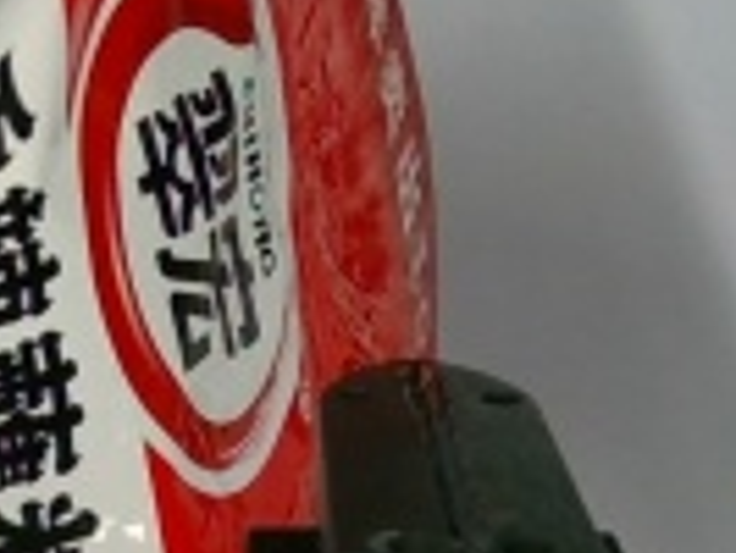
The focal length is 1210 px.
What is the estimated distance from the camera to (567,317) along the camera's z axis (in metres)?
0.27

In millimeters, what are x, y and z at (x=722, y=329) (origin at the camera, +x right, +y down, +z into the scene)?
(77, 12, 268)

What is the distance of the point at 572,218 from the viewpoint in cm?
27.7

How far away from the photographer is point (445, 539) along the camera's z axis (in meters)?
0.08

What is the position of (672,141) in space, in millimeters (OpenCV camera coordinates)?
(69, -31, 285)

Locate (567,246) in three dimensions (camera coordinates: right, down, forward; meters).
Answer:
(0.044, -0.006, 0.274)

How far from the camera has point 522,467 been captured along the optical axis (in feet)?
0.31

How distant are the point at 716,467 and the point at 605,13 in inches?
4.41

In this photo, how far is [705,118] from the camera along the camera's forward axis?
11.29 inches

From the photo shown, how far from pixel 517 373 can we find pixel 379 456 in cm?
17.0

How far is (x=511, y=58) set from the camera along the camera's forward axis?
0.961 feet

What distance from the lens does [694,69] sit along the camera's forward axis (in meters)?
0.29

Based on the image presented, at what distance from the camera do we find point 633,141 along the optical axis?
28.5 centimetres

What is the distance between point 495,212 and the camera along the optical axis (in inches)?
10.89
